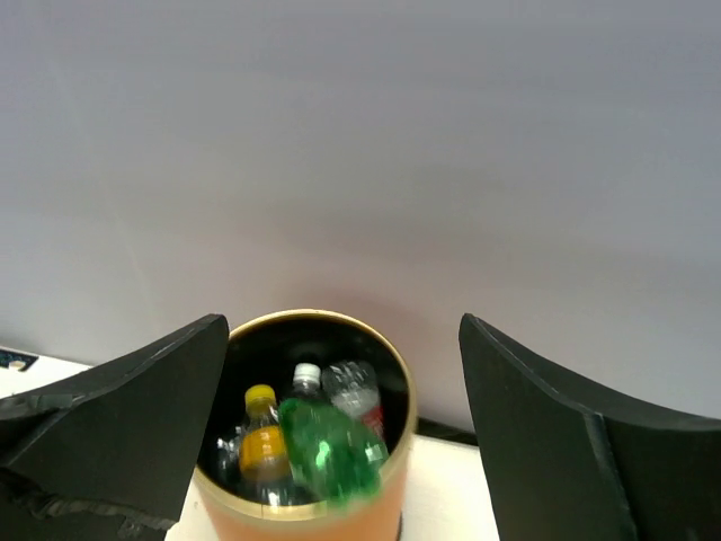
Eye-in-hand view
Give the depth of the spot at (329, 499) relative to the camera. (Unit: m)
Approximately 0.340 m

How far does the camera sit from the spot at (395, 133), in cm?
Approximately 42.8 cm

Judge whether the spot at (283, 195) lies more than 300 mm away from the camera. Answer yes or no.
Yes

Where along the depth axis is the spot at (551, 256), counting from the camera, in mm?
Approximately 461 mm

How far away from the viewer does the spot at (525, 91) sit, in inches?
Approximately 14.8 in

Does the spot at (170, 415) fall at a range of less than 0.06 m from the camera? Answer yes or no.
No

